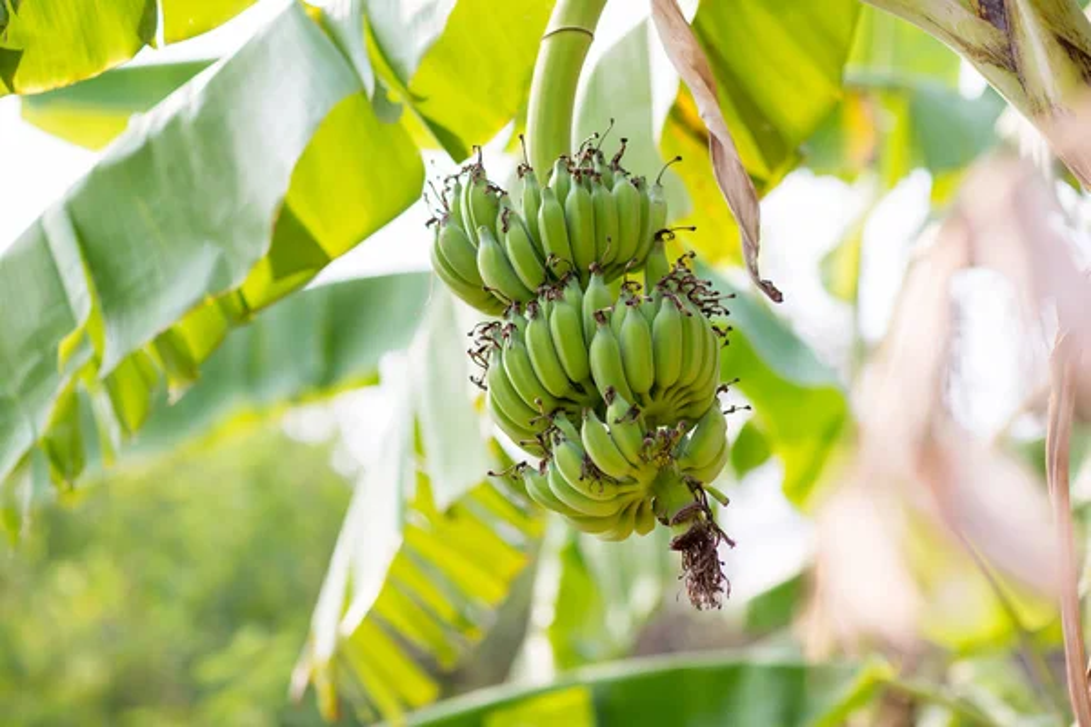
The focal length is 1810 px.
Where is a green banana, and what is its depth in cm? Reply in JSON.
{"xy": [580, 228], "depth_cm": 188.2}
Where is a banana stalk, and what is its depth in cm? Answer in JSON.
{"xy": [693, 537], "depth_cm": 175.8}
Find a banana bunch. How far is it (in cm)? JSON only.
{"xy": [595, 351], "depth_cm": 179.1}
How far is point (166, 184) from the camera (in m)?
2.454
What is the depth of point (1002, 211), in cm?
173.5
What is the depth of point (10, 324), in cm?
242.0
